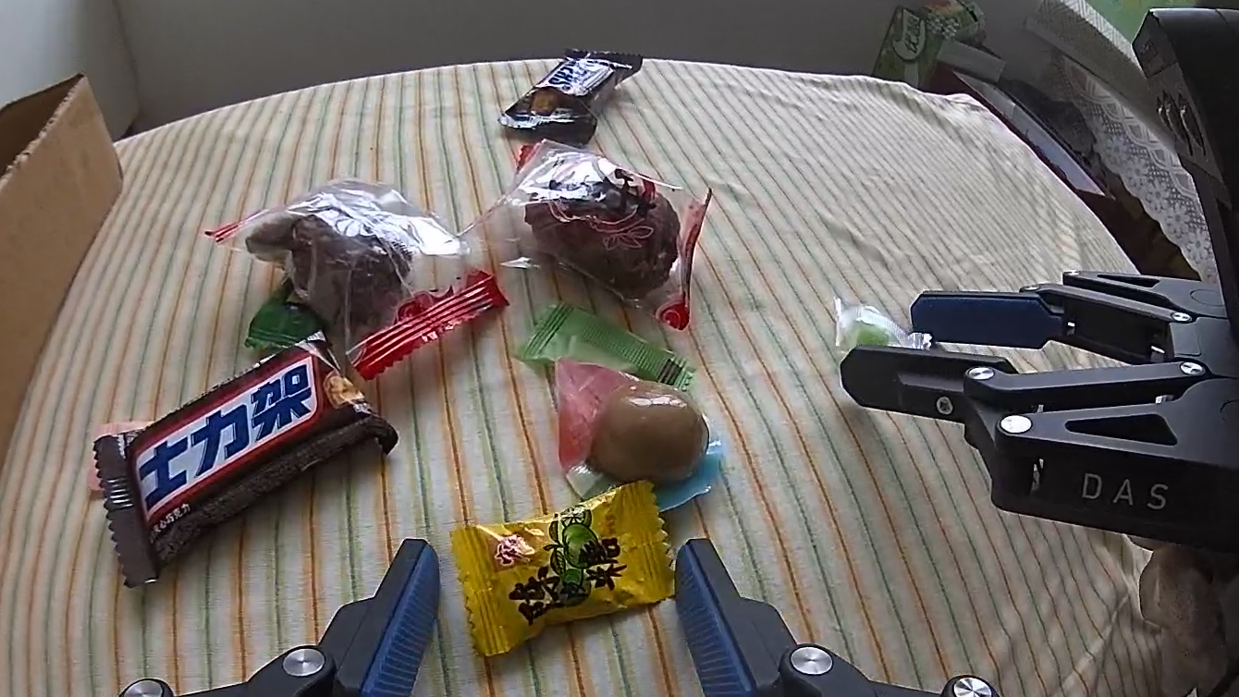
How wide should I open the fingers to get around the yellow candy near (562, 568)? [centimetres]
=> I'd say 2.4 cm.
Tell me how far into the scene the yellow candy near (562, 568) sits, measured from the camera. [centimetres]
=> It's about 11.6 cm away.
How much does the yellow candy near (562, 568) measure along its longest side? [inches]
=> It's about 1.8 in long.
